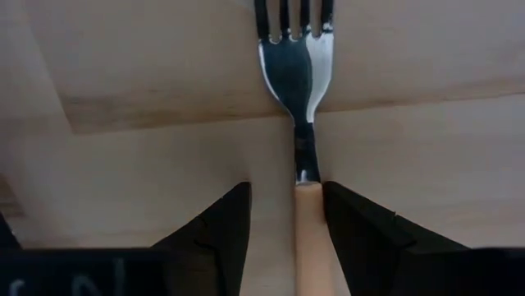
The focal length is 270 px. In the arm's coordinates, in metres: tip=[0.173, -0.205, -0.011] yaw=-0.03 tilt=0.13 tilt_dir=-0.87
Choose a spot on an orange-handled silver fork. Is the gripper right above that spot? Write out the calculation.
Orange-handled silver fork: pixel (299, 74)
Spot straight below the gripper: (289, 197)
Offset right in the picture ≈ 0.001 m
Offset up in the picture ≈ 0.050 m
Picture right, in the arm's axes = (cos(yaw), sin(yaw)) = (cos(-0.03), sin(-0.03)) = (1.000, -0.030)
Picture up, in the arm's axes = (-sin(yaw), cos(yaw)) = (0.030, 1.000)
Move = offset right * picture right + offset up * picture up = 0.001 * (1.000, -0.030) + 0.050 * (0.030, 1.000) = (0.003, 0.050) m
Goal = tip + move = (0.173, -0.205) + (0.003, 0.050) = (0.176, -0.155) m
Distance to move = sqrt(0.003^2 + 0.050^2) = 0.050 m
Lined up (within 0.02 m)? 0.050 >= 0.02, so no
